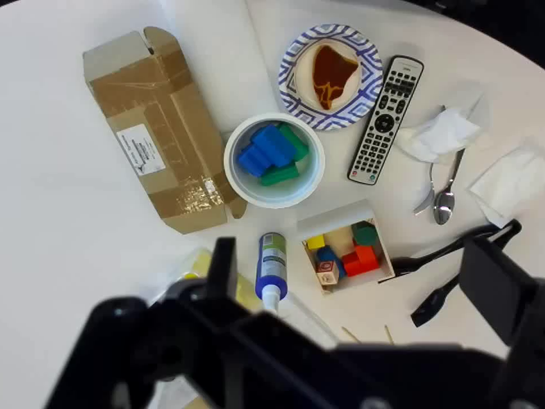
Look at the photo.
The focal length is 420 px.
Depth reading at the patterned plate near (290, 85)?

Around 63 centimeters.

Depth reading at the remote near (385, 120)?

Around 65 centimeters.

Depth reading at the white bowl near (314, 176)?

Around 66 centimeters.

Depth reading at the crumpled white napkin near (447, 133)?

Around 64 centimeters.

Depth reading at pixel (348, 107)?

Around 64 centimeters.

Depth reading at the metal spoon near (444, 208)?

Around 72 centimeters.

